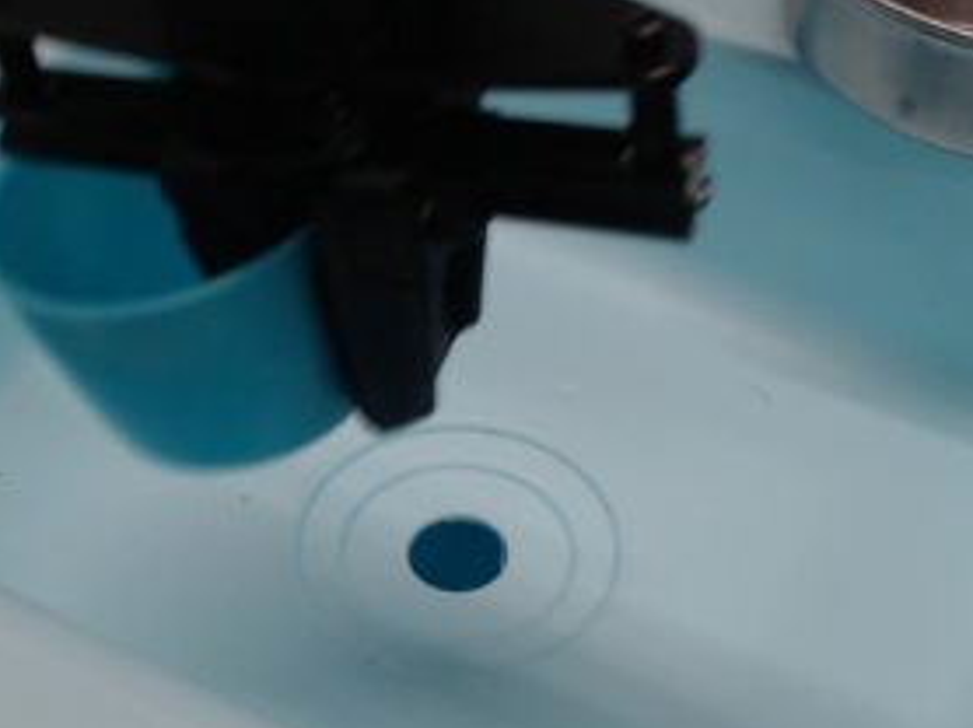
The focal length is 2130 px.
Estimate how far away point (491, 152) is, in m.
0.272
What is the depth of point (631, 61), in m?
0.252
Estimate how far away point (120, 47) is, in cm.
27.1
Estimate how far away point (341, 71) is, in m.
0.259
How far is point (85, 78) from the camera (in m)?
0.295
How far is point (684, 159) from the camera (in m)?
0.266
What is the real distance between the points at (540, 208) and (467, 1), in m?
0.028
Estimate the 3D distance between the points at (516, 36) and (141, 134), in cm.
5.9
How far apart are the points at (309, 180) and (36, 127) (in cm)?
4.1
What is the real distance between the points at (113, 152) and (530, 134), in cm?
6.0
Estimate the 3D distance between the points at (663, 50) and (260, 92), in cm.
5.0
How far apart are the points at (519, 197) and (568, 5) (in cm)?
2.7
